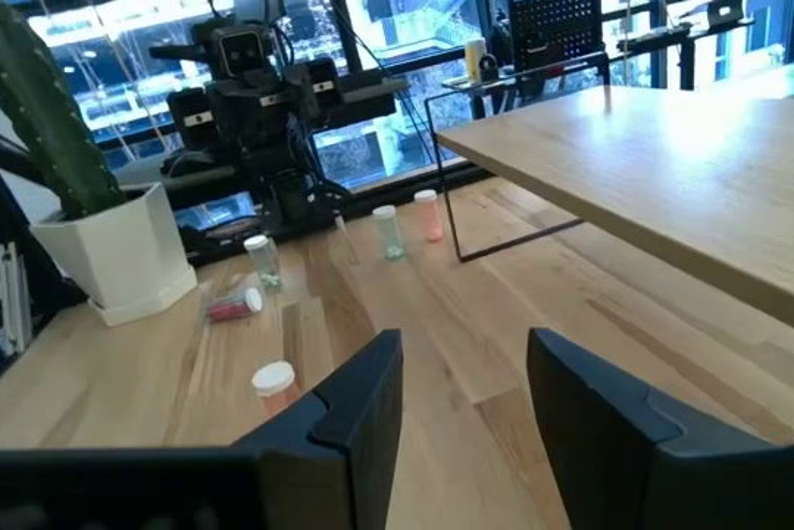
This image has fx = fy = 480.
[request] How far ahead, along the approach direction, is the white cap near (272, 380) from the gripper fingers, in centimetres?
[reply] About 16.3 cm, forward only.
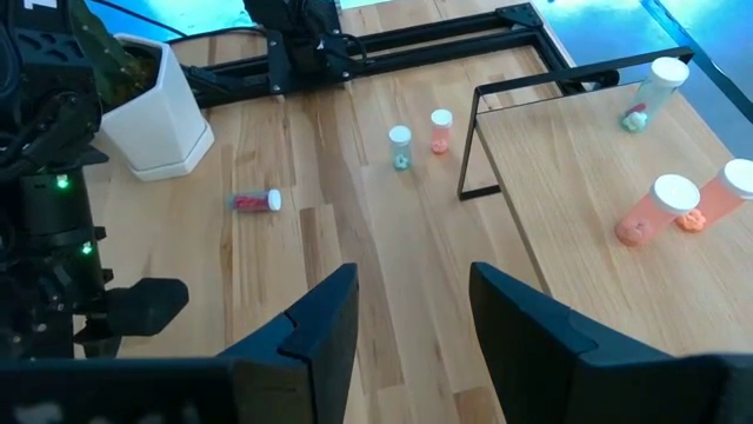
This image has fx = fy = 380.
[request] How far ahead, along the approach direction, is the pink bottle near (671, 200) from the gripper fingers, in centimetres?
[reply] About 13.1 cm, forward only.
